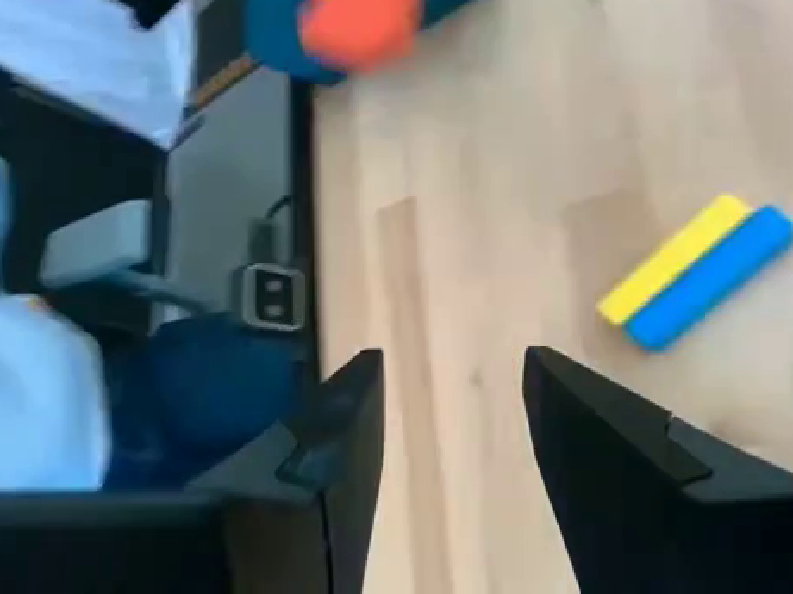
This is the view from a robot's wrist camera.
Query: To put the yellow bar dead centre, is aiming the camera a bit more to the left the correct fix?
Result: no
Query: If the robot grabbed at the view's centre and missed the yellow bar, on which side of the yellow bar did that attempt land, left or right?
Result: left
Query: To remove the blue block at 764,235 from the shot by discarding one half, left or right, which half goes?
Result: right
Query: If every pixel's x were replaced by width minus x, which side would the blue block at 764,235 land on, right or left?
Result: left
